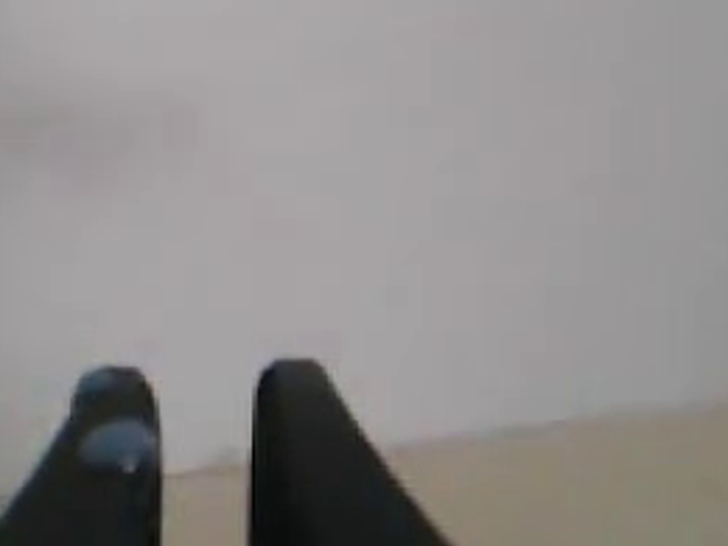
what depth is the spot at column 634, row 471 at
(in inches) Digits only. 23.4
What is the distance between the spot at column 589, row 74 and the spot at column 488, row 379, measured point to point? (in inches) Digits only. 5.8
Compute the depth of the spot at column 205, row 273 in camera coordinates. (in inches) Digits only. 23.2
For this image, determine the depth of the spot at column 698, row 65. (in inches) Digits only. 21.2
What's the depth to the spot at column 595, row 525? (in inches) Digits only. 22.4
please estimate depth for the spot at column 589, row 74
(in inches) Digits only. 21.4
